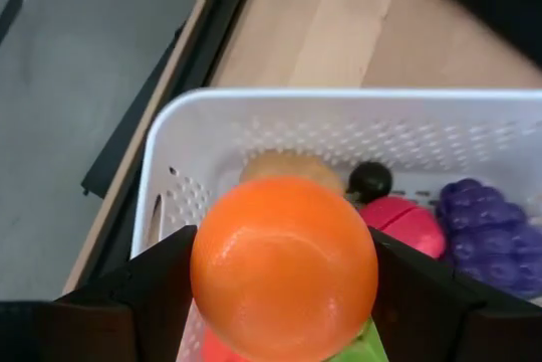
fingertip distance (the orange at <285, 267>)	1.4 inches
